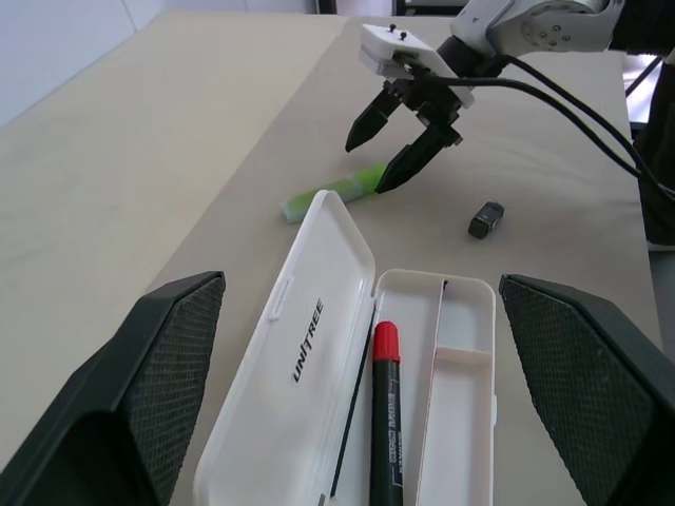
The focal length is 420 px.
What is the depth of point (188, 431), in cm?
7.8
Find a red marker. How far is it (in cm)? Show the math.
Pixel: (387, 409)
Endpoints: (372, 413), (400, 413)
Size in pixels = 400 - 372 = 28 px
Real size ≈ 1.6 cm
Distance = focal length · real size / size in pixels = 420 · 1.6 / 28 = 24.0 cm
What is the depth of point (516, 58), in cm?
34.0
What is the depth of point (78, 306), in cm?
35.7
